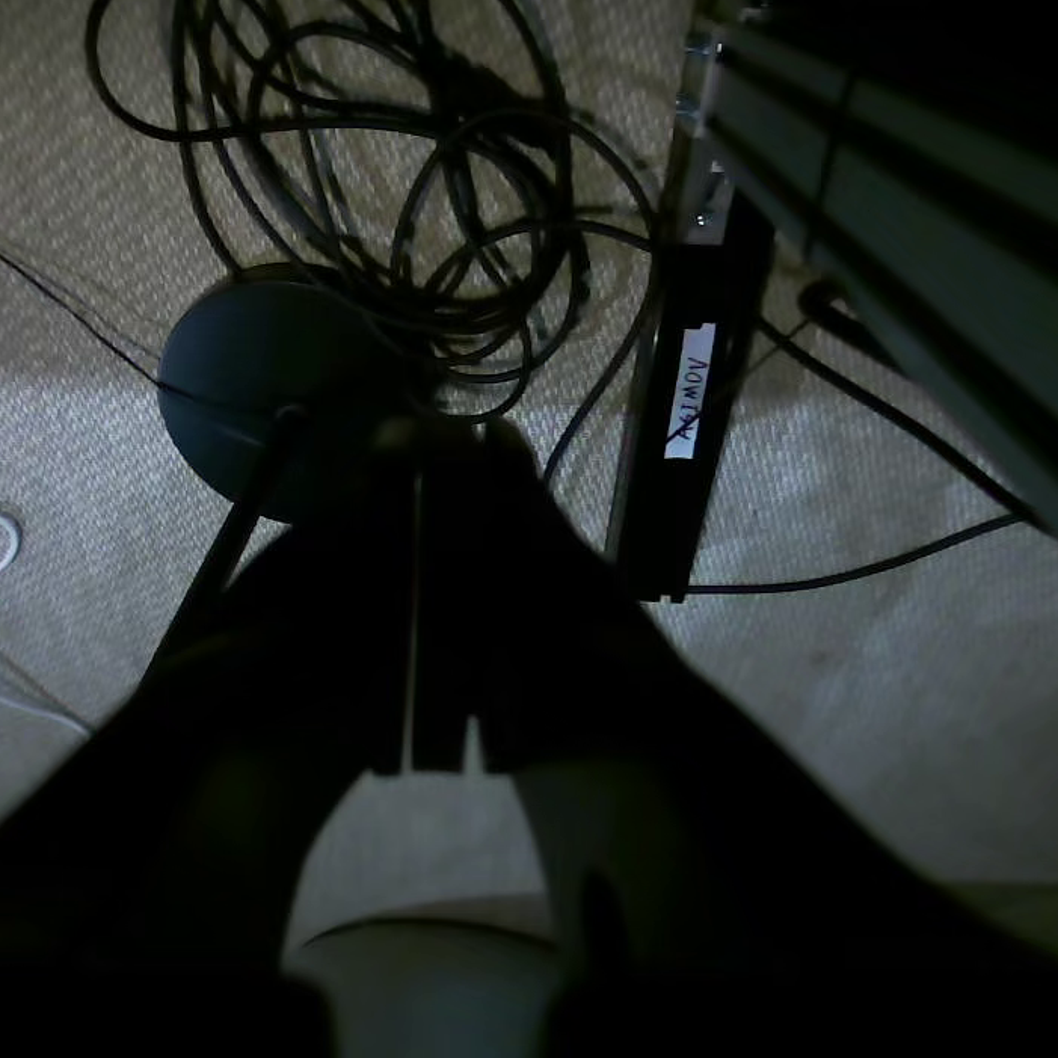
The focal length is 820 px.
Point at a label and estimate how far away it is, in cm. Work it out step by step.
Position in the image: (699, 338)
Edges: (678, 458), (702, 324)
Apparent size = √((702 - 678)² + (458 - 324)²) = 136 px
Real size ≈ 11.8 cm
Depth = focal length · real size / apparent size = 820 · 11.8 / 136 = 71.1 cm
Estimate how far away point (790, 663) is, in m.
0.908
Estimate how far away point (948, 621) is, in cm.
85.3
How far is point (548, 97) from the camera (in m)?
0.596
